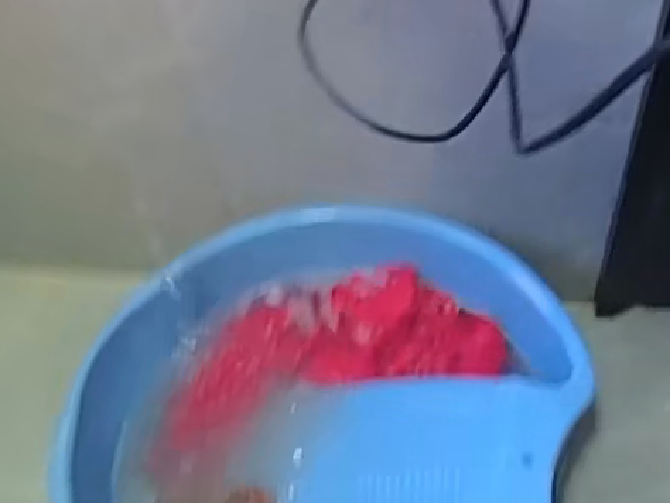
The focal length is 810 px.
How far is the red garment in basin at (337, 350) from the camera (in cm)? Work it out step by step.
Endpoints: (166, 422), (501, 328)
Actual size ≈ 36.3 cm
Size in the image = sqrt((501 - 166)^2 + (422 - 328)^2) = 348 px
Distance from the camera = focal length * actual size / size in the image = 810 * 36.3 / 348 = 84.5 cm
